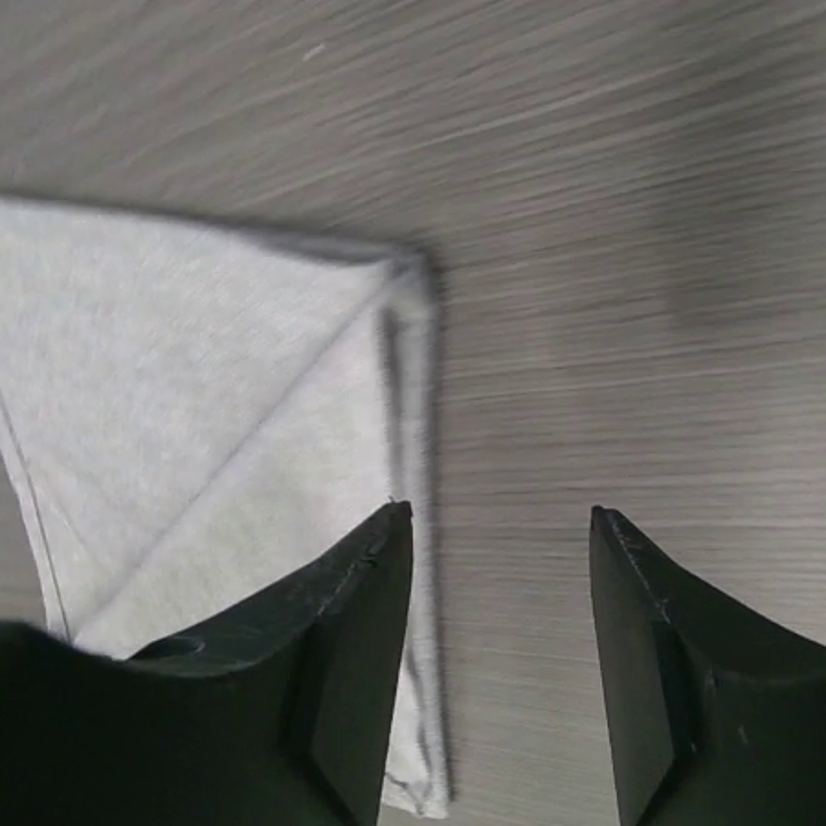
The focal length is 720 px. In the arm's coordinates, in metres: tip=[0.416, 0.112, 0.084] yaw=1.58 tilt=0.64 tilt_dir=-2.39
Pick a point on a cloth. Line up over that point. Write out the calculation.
Cloth: at (208, 390)
Spot straight below the gripper: (609, 411)
Gap right in the picture: about -0.161 m
Gap up in the picture: about -0.021 m (measured in the arm's xy plane; from this camera angle, the point appears above the landing spot)
Picture right, in the arm's axes = (cos(yaw), sin(yaw)) = (cos(1.58), sin(1.58)) = (-0.009, 1.000)
Picture up, in the arm's axes = (-sin(yaw), cos(yaw)) = (-1.000, -0.009)
Move = gap right * picture right + gap up * picture up = -0.161 * (-0.009, 1.000) + (-0.021) * (-1.000, -0.009) = (0.022, -0.161) m
New position = tip + move = (0.416, 0.112) + (0.022, -0.161) = (0.438, -0.049) m
Length of the move = sqrt(0.022^2 + (-0.161)^2) = 0.162 m
Lined up before the move (within 0.02 m)? 0.162 >= 0.02, so no
